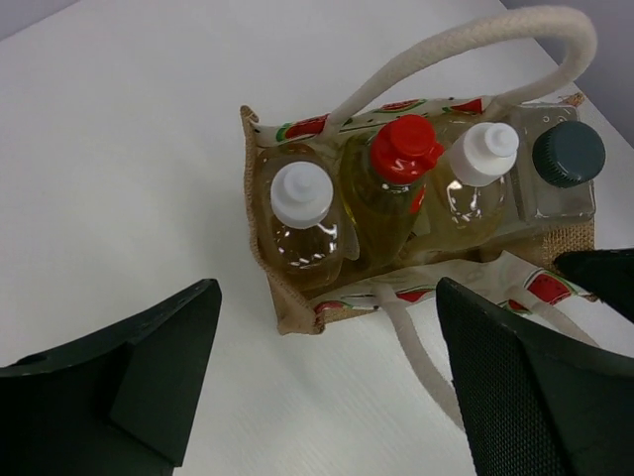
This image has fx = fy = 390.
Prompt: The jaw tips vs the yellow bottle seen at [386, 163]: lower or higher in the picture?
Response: The jaw tips are lower in the picture.

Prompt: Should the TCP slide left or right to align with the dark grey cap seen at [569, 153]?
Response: Right.

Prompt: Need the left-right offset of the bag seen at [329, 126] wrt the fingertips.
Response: That's 0.2 centimetres right.

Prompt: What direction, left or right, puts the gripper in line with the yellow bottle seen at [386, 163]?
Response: Going by the photo, right.

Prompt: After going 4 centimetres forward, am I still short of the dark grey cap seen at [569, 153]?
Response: Yes

